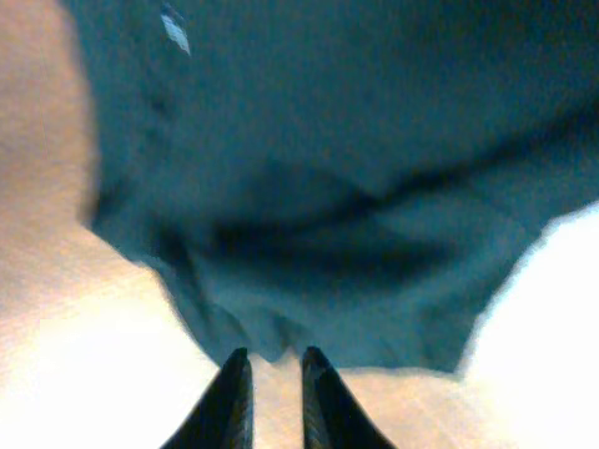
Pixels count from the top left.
Seen from the camera, the spot at [473, 332] lies at a depth of 19.8 cm.
Seen from the camera, the spot at [164, 308] lies at a depth of 18.7 cm.
The spot at [396, 170] lies at roughly 18.1 cm from the camera.
Of the spot at [220, 74] and the spot at [529, 377], the one farther from the camera is the spot at [529, 377].
The spot at [597, 236] appears at a camera distance of 19.2 cm.
Measured point to point, the spot at [597, 236] and the spot at [164, 308] are 20.4 cm apart.
